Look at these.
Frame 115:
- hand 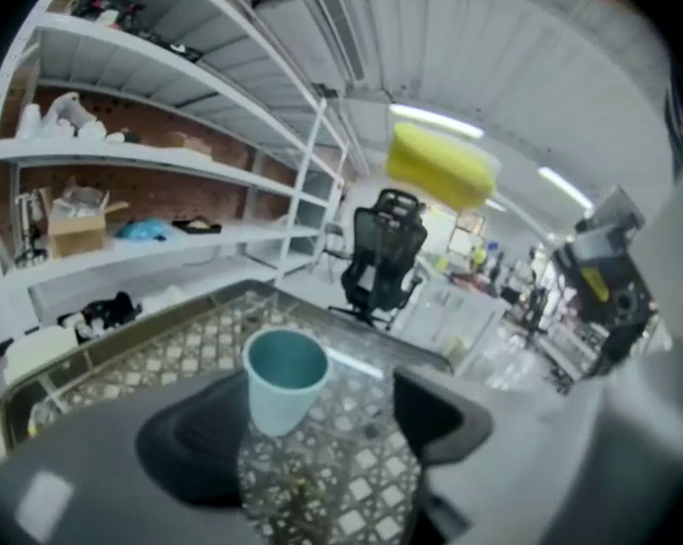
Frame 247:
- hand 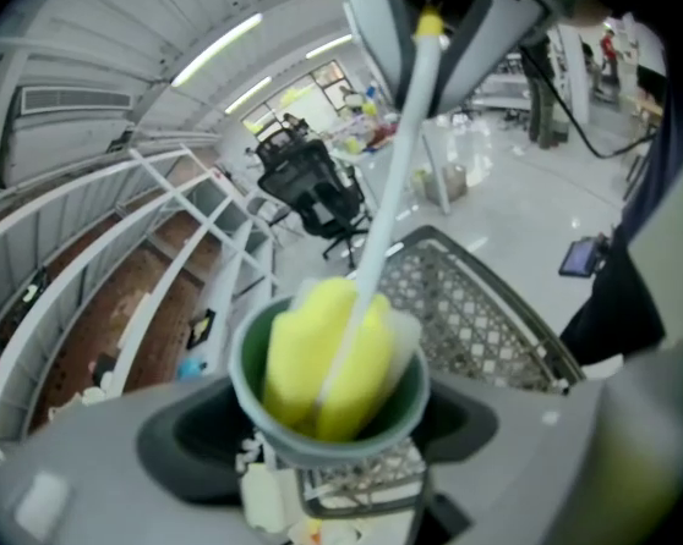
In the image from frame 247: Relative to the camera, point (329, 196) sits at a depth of 4 ft.
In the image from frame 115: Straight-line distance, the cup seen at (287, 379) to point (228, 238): 4 ft.
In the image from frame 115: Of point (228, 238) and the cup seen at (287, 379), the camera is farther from point (228, 238).
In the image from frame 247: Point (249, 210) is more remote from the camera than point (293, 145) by 4 ft.
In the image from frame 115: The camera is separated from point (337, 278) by 9 ft.
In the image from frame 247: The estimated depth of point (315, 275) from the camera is 6 ft.
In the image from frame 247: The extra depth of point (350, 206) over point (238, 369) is 4 ft.
